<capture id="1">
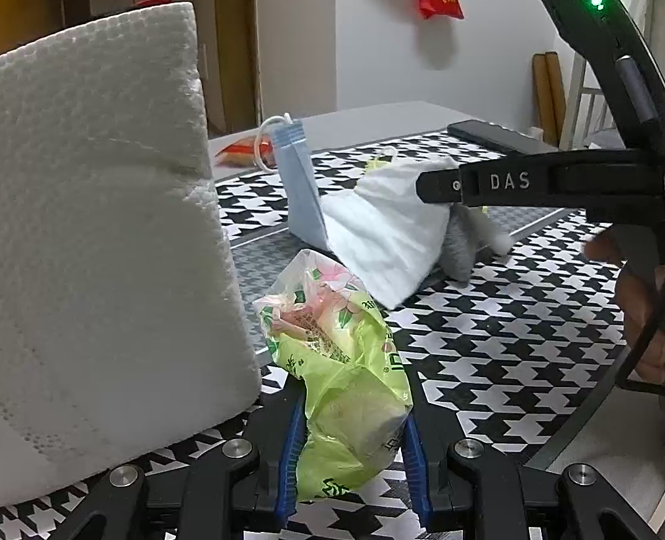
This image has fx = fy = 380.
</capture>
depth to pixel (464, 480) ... 70 millimeters
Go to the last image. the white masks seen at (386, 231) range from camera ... 238 millimeters
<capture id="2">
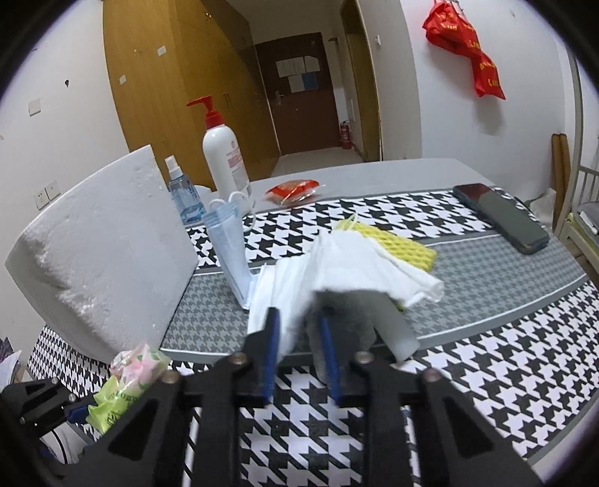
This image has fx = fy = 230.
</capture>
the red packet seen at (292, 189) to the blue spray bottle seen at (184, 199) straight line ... 196 millimeters
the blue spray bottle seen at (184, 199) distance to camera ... 361 millimeters
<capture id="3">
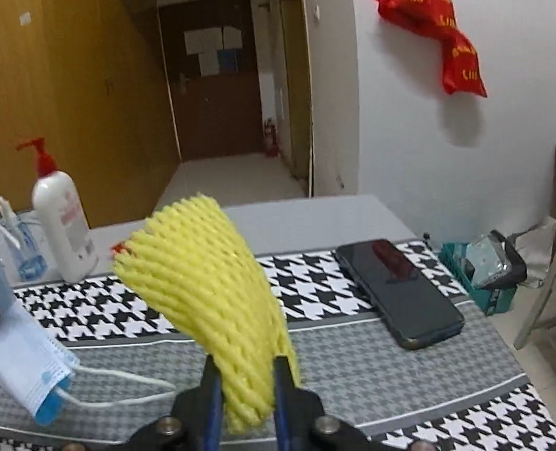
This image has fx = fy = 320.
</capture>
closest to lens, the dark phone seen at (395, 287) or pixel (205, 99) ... The dark phone seen at (395, 287)
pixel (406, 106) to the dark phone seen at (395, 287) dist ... 1143 millimeters
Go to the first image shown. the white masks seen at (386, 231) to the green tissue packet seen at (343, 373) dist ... 155 millimeters
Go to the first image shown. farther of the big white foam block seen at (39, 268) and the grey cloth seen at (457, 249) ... The grey cloth
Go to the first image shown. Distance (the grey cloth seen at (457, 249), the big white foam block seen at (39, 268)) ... 217 millimeters
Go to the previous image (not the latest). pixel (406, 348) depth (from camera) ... 130 millimeters
